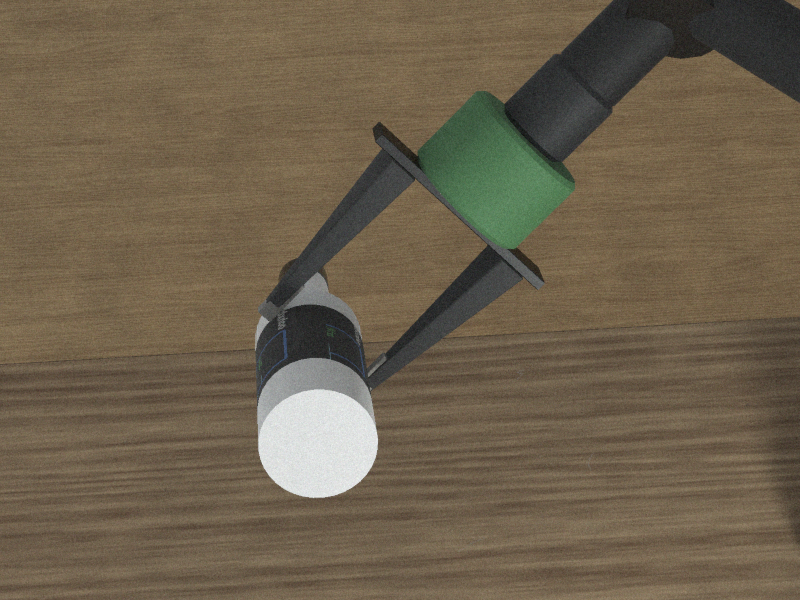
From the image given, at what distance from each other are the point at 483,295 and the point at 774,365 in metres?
0.241

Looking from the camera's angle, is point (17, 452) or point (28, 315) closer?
point (17, 452)

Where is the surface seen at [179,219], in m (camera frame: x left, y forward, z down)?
(0.226, 2.039, -0.082)

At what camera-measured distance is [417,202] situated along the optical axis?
6.716ft

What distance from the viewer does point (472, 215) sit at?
3.424 ft

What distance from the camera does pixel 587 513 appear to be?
118.2 centimetres

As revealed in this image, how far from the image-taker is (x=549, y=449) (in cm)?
120.4

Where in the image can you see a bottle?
[314,394]

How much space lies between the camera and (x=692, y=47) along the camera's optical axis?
1.043 meters

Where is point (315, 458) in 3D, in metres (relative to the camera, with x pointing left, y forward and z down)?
(0.042, 1.001, 0.080)

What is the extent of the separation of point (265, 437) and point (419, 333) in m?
0.138

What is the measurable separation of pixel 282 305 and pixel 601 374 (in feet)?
0.784

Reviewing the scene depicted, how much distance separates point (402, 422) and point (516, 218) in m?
0.211

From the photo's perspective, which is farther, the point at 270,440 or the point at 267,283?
the point at 267,283

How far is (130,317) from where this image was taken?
6.495 feet

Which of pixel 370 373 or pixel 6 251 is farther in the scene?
pixel 6 251

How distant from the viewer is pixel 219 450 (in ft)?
3.956

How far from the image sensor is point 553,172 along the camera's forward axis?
104.2 centimetres
